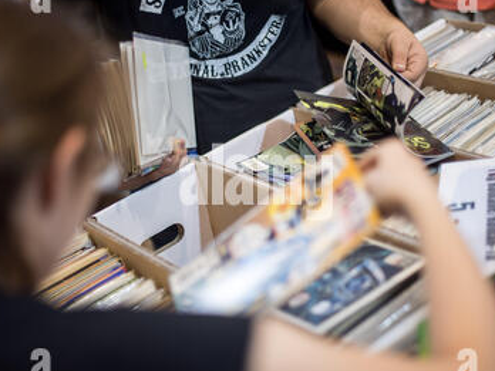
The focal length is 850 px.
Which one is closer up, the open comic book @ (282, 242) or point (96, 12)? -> open comic book @ (282, 242)
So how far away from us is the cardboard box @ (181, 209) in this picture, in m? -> 1.39
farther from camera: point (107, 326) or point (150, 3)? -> point (150, 3)
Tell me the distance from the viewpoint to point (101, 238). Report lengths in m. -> 1.23
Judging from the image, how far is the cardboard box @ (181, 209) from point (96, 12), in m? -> 0.39
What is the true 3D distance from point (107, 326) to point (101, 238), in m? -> 0.44
